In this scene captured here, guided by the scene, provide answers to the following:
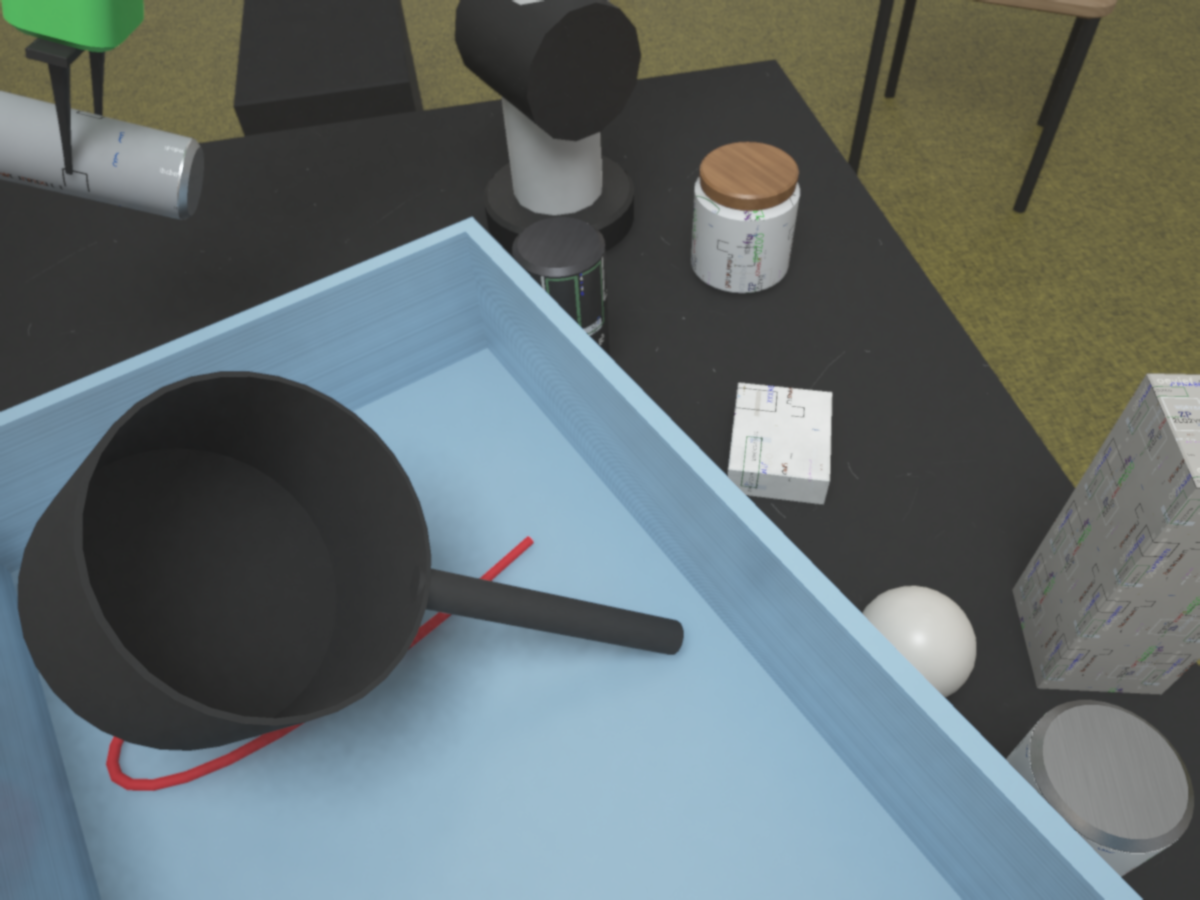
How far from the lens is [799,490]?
0.619 metres

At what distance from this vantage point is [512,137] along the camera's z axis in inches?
29.73

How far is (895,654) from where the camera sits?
423mm

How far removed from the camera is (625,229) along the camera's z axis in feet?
2.678

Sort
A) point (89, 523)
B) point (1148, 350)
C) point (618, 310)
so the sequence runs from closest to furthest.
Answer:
1. point (89, 523)
2. point (618, 310)
3. point (1148, 350)

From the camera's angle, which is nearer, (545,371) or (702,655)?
(702,655)

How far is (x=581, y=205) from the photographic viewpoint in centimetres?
79.6

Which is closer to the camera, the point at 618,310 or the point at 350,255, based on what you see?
the point at 618,310

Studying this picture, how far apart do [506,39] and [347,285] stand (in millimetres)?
229

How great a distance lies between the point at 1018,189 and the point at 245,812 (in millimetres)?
2093

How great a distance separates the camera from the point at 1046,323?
1765 mm

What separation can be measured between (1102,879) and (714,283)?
526mm

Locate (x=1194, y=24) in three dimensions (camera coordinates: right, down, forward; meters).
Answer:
(1.672, -1.196, 2.504)

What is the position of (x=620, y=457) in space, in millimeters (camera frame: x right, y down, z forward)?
(14, 5, 589)

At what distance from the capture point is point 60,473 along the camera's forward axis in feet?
1.918

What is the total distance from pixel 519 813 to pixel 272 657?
16.2 centimetres

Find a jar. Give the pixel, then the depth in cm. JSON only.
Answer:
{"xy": [744, 217], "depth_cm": 70.7}

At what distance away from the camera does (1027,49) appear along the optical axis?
2.451m
